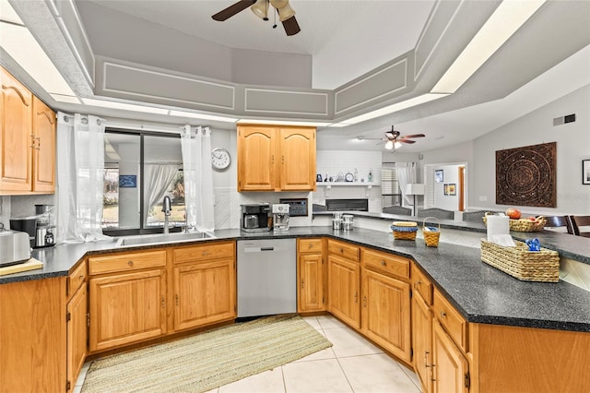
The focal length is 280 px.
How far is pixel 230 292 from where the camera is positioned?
9.36 ft

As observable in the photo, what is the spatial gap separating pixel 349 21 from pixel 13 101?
2.83 metres

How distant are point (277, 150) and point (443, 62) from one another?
6.27ft

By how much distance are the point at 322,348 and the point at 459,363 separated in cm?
149

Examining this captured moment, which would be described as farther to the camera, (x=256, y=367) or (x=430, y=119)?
(x=430, y=119)

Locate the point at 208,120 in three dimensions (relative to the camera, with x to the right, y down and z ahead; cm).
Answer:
(-92, -81, 304)

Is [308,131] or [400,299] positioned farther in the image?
[308,131]

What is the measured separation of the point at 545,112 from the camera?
507 centimetres

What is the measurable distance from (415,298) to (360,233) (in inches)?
43.9

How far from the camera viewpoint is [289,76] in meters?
3.44

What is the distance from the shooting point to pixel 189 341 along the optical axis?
2588 millimetres

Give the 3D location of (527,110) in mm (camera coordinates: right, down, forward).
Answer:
(4219, -1562, 5160)

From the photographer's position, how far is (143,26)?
273 cm

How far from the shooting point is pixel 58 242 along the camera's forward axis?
255 cm

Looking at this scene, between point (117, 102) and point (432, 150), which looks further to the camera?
point (432, 150)

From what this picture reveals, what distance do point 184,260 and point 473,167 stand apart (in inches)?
276

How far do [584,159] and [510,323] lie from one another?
519 centimetres

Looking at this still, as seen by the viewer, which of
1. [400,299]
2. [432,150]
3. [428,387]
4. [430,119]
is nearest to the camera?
[428,387]

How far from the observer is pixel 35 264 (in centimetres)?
177

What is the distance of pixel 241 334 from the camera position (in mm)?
2705

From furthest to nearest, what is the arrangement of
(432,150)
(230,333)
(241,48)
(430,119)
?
1. (432,150)
2. (430,119)
3. (241,48)
4. (230,333)

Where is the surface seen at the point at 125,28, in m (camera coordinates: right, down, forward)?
(-1.57, -1.56, 2.64)

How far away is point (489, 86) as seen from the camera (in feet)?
7.36
